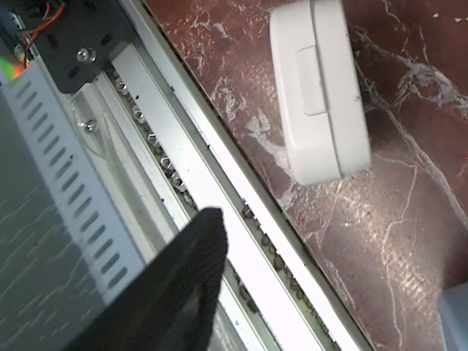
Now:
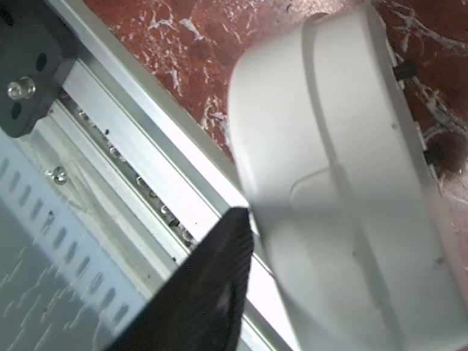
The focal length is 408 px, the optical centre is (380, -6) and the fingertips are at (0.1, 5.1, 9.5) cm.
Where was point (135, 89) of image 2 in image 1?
[167, 67]
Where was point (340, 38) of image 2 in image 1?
[329, 10]
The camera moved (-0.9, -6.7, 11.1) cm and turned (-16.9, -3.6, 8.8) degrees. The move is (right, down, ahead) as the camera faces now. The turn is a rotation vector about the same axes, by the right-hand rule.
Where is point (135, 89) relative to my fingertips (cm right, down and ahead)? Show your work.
Match in image 1: (167, 67)
Lens distortion: small
Without the rotation = (167, 67) rotated by (16.9, 3.6, -8.8) degrees = (206, -26)
Parallax in y = -26 − 89 = -115 px
Pixels from centre = -26 − (-6) = -20 px
Depth = (focal length × move down − pixels from centre × move ahead) ÷ parallax = (408 × (-6.7) − (-20) × 11.1) ÷ (-115) = (-2733.6 − (-222)) ÷ (-115) = -2511.6 ÷ (-115) = 21.8 cm
Right of the camera ≈ -13.1 cm
Down from the camera ≈ 4.7 cm
From the fingertips = (right, down, depth) − fingertips = (-13.1, 4.7, 21.8) − (0.1, 5.1, 9.5) = (-13.2, -0.4, 12.3) cm
Is that point where the fingertips would close? no
